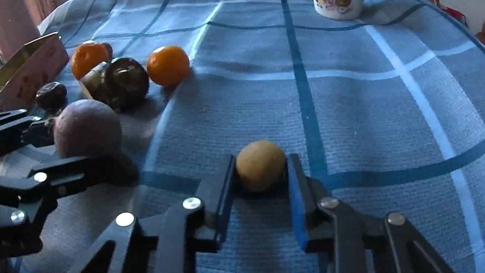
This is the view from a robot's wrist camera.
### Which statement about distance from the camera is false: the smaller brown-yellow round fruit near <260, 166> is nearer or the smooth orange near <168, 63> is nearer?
The smooth orange is nearer

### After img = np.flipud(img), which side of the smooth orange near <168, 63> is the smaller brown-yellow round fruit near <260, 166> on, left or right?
Right

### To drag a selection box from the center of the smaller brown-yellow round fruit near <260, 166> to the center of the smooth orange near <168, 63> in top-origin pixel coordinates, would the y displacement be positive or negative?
Negative

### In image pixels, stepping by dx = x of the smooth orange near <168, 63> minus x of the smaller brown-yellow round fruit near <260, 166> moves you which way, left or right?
Left

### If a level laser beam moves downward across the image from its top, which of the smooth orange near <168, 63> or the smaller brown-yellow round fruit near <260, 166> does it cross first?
The smooth orange

